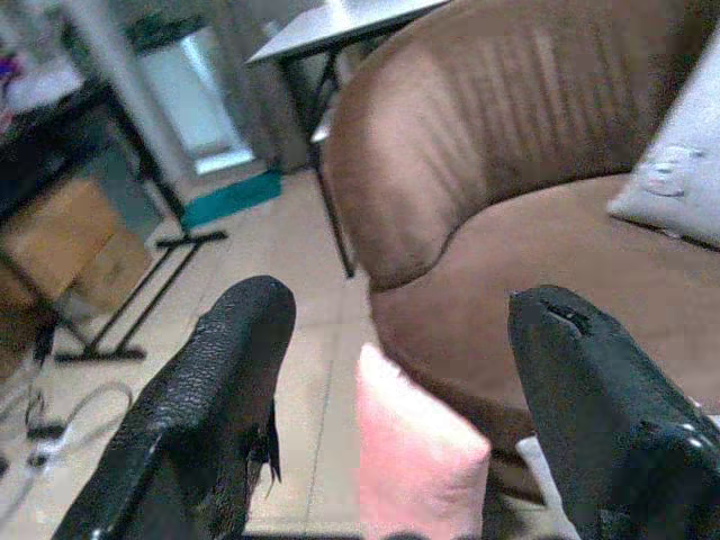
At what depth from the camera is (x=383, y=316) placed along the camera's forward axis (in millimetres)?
800

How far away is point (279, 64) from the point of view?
1.07 metres

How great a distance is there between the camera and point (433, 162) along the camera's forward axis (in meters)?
0.82

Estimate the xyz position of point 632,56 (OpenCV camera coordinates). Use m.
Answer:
(0.475, -0.379, 0.808)

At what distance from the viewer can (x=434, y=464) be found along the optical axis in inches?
24.02

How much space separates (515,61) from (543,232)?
0.33 m

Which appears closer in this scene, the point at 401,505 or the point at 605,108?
the point at 401,505

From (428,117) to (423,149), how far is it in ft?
0.20

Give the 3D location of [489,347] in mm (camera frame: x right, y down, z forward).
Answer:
(177, 107, 648)

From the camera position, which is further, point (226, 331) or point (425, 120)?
point (425, 120)

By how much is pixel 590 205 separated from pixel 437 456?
1.702ft

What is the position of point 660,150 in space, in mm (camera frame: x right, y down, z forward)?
(434, -177, 670)

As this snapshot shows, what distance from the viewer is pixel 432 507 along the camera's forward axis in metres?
0.64

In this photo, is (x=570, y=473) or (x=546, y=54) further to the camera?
(x=546, y=54)

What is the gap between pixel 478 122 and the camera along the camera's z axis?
0.86 metres

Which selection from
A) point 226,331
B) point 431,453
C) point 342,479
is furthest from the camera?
point 342,479

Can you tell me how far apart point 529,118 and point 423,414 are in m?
0.58

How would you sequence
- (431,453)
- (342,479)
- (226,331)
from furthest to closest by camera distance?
(342,479) > (431,453) > (226,331)

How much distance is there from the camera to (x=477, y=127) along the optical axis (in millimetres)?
863

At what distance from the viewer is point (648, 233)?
0.70 meters

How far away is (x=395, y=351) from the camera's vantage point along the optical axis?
746mm

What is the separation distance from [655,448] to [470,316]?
0.65 meters

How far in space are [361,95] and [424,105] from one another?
4.58 inches
